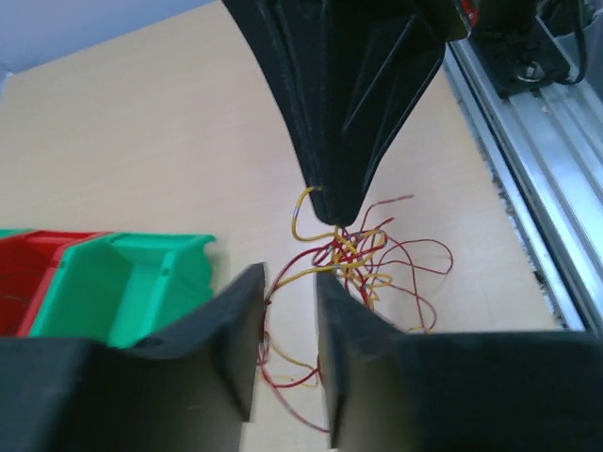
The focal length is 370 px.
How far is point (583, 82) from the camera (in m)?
0.36
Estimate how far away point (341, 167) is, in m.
0.14
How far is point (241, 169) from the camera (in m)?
0.43
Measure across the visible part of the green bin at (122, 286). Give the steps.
Actual size ≈ 14.0 cm
Opposite edges: (49, 288), (212, 292)
Size in pixels = √((212 - 49)² + (292 - 288)²) = 163 px
